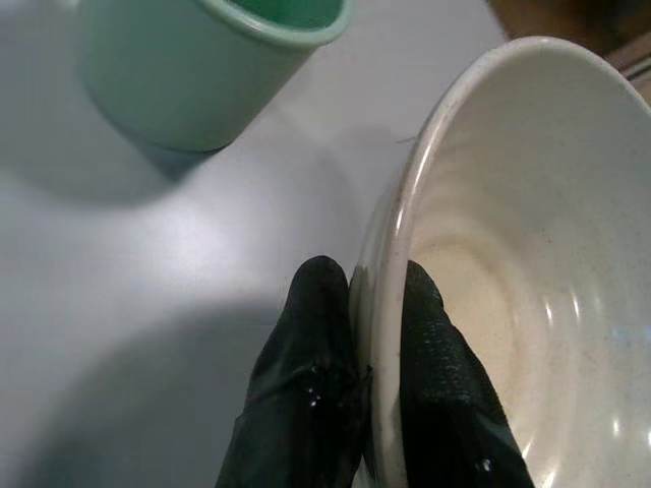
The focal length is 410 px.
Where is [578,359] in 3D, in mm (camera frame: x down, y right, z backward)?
(48, 101, -165)

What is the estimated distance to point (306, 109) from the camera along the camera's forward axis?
0.761ft

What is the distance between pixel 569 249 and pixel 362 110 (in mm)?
149

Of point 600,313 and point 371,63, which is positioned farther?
point 371,63

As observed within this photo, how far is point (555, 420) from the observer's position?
16.1 cm

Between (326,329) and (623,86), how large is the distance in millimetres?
125

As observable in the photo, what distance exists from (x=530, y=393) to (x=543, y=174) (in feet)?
0.285

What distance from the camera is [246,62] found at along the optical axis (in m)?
0.137

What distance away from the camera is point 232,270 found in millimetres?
177

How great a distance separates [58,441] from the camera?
0.124 meters

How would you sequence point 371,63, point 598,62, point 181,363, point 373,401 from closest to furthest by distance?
point 373,401 → point 598,62 → point 181,363 → point 371,63

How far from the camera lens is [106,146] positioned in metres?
0.159

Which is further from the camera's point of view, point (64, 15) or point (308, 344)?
point (64, 15)

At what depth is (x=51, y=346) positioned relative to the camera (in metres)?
0.131

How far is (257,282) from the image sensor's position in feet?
0.598

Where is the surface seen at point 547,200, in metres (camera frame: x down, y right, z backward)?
(-0.015, 0.084, -0.155)

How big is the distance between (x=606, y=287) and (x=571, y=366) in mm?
35

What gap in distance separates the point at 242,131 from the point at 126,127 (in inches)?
2.01

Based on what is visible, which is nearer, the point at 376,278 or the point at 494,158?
the point at 376,278

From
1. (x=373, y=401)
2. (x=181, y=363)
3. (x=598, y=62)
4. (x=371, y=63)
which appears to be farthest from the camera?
(x=371, y=63)

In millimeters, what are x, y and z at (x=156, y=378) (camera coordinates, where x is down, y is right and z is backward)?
(49, -61, -145)

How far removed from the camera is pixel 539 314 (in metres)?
0.166

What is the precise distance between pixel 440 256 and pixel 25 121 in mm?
157
